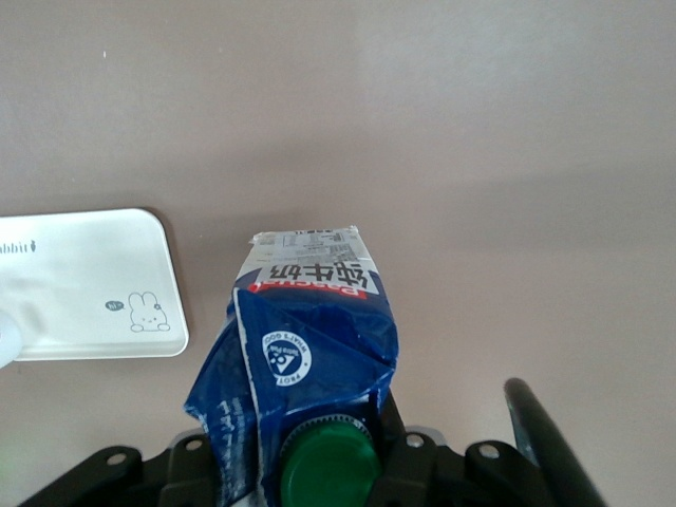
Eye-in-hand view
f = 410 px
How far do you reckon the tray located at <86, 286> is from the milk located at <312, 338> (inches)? 21.9 inches
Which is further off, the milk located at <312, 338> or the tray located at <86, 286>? the tray
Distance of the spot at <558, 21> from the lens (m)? 0.422 metres
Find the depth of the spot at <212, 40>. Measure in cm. 45.0 centimetres
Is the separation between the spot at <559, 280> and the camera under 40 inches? yes
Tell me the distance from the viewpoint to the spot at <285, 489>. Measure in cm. 11.3 centimetres
